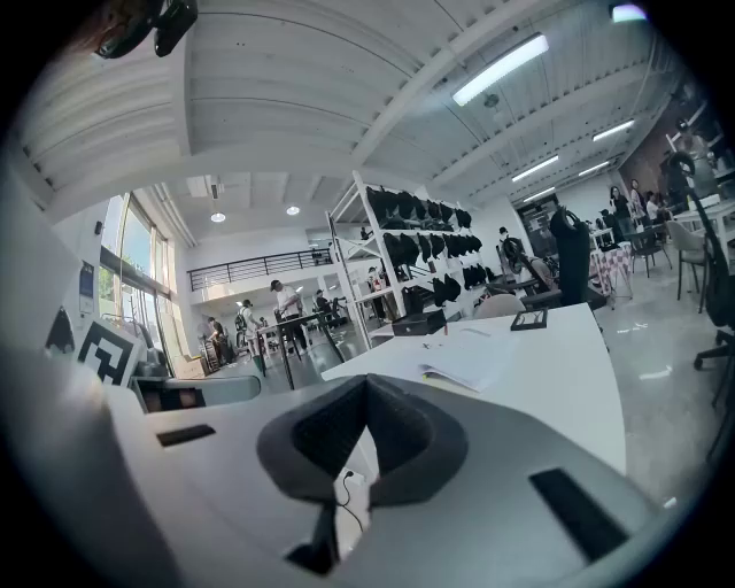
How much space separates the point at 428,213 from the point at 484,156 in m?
2.069

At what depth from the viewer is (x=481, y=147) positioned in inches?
82.83

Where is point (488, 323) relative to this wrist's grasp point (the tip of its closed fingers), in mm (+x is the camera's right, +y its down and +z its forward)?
(460, 72, 457)

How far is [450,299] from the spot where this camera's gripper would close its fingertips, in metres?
1.545

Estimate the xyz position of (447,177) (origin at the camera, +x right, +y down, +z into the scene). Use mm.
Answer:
(1538, -2156, 2807)

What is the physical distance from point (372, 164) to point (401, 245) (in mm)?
1835

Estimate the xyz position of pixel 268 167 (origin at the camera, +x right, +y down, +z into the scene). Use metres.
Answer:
(-1.052, -1.307, 1.467)

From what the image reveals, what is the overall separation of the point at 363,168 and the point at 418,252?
1680 mm

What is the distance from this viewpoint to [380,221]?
1.266 m

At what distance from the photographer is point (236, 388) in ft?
0.505

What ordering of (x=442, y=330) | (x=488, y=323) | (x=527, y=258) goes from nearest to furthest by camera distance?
(x=488, y=323)
(x=442, y=330)
(x=527, y=258)

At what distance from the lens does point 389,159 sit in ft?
7.237

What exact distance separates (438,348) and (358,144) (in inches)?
94.37

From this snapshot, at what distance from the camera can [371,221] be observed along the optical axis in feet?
3.938

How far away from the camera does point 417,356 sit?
0.512m

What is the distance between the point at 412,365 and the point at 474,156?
3550 millimetres

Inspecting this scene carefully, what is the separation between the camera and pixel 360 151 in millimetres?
1819

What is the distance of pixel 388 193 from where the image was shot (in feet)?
4.111

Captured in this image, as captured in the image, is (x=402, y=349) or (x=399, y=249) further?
(x=399, y=249)

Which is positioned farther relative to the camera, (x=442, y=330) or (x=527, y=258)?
(x=527, y=258)

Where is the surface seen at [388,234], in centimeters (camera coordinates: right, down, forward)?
(15.3, -38.7, 118.3)

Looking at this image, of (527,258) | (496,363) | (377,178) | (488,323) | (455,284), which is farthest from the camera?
(377,178)

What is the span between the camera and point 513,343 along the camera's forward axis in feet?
1.170

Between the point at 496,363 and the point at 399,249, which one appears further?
the point at 399,249

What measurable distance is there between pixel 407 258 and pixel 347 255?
2.119 ft

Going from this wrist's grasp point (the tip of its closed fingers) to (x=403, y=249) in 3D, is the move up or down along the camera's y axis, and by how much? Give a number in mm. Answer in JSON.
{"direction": "up", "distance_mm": 331}
